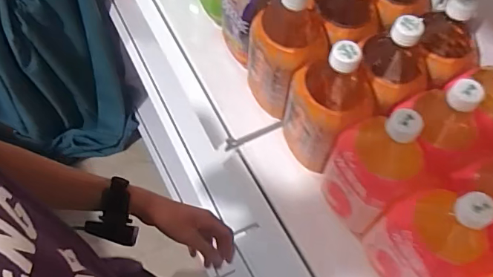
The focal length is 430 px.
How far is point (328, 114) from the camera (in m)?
0.497
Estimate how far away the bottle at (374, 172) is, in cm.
49.6
